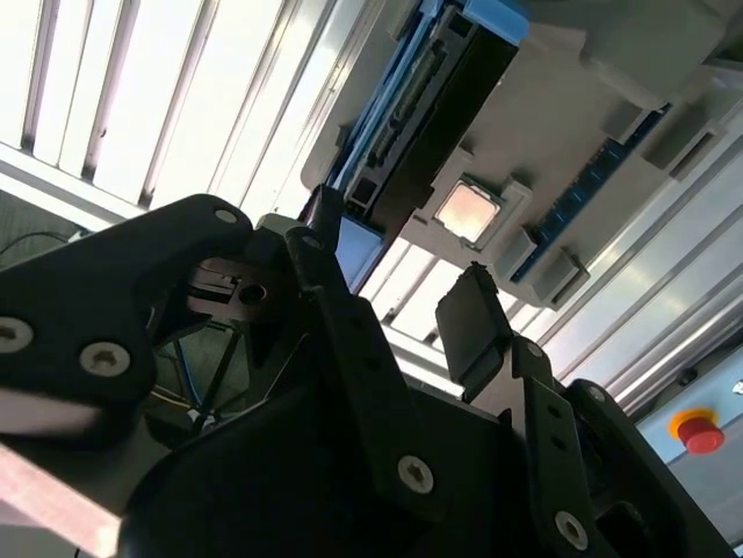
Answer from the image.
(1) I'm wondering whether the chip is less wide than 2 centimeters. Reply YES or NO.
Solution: NO
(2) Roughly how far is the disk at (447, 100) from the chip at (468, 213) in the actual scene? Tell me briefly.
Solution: Straight line: 17.2 centimeters.
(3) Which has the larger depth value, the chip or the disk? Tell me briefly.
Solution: The more distant is the chip.
